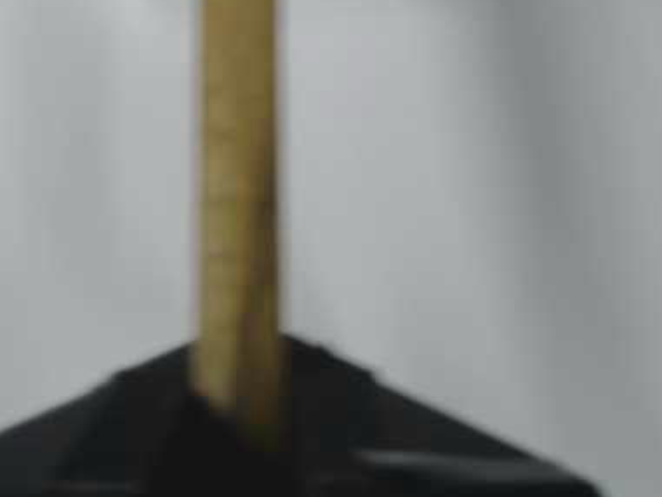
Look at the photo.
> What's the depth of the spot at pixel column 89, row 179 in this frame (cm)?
About 26.4 cm.
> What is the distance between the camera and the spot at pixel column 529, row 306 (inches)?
Close to 10.2 in.
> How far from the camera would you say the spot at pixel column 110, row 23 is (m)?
Depth: 0.279 m.
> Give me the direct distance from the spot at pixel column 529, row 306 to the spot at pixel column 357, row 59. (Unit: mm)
It's about 73 mm.
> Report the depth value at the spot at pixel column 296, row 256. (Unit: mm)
Depth: 259 mm.
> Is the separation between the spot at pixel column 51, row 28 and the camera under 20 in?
yes
